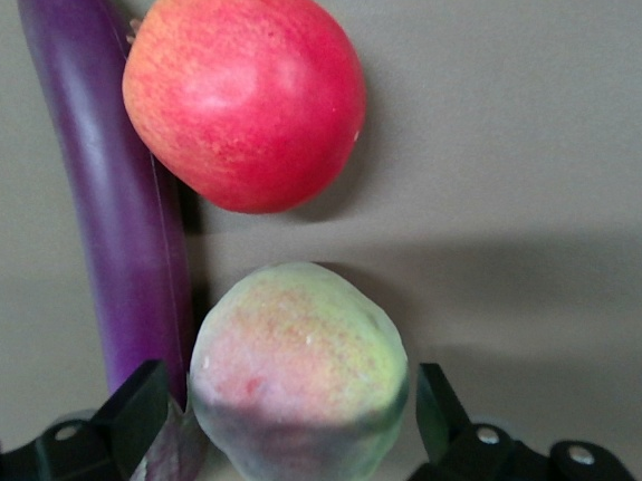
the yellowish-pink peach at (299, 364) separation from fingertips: 4.3 centimetres.
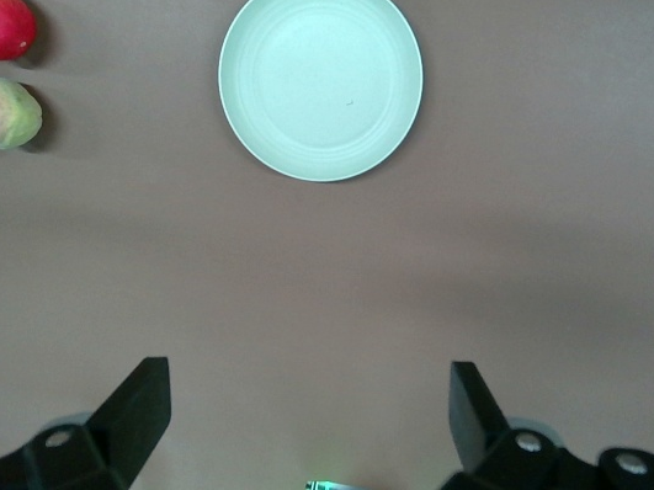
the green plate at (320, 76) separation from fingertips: 42.9 centimetres.
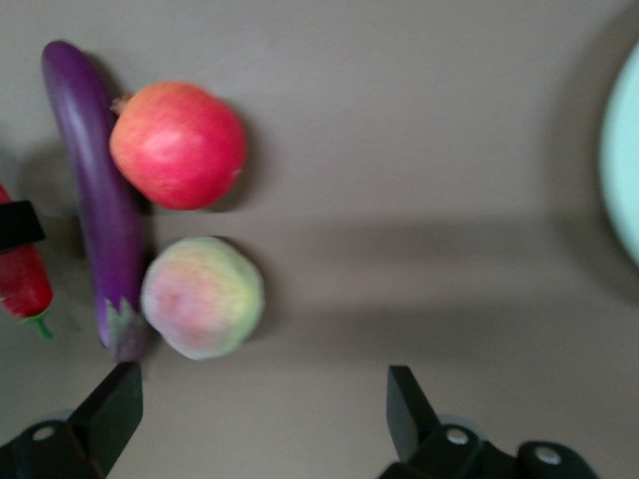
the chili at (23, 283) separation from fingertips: 19.8 centimetres.
